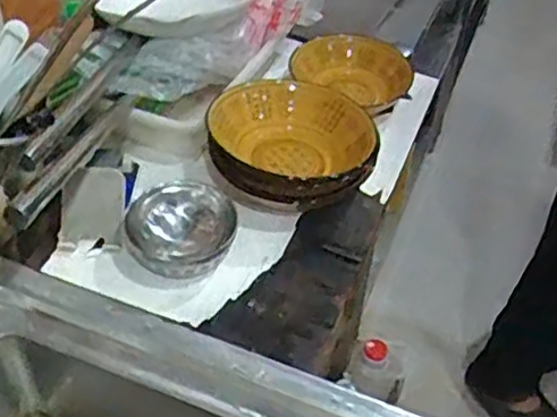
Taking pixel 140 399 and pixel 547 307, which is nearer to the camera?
pixel 140 399

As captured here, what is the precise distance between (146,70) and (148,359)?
348 mm

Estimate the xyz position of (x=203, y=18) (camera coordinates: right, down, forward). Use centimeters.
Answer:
(-8.9, -22.7, 87.7)

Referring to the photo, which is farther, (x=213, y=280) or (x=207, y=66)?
(x=207, y=66)

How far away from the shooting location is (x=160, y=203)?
2.625 feet

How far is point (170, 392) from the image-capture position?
0.70 metres

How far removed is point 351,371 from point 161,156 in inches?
21.06

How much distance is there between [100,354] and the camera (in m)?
0.72

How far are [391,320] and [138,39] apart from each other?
3.262ft

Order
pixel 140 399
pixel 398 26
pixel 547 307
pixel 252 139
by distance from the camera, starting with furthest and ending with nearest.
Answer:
pixel 547 307
pixel 398 26
pixel 252 139
pixel 140 399

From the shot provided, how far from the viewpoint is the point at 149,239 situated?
0.77 metres

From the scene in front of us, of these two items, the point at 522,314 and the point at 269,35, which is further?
the point at 522,314

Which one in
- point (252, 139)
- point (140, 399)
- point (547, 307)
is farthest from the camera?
point (547, 307)

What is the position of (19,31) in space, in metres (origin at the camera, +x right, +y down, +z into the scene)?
(-0.209, -0.143, 0.598)

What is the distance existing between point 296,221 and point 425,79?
1.086 feet

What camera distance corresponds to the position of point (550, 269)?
4.801ft

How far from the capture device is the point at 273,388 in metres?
0.70

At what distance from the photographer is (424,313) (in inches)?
65.00

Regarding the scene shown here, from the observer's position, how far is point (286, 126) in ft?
2.94

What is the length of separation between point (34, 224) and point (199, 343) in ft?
0.77

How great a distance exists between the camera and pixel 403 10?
1.25 meters

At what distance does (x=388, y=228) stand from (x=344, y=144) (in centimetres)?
79.6

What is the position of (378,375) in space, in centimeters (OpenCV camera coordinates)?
(16.7, 28.1, 122.0)
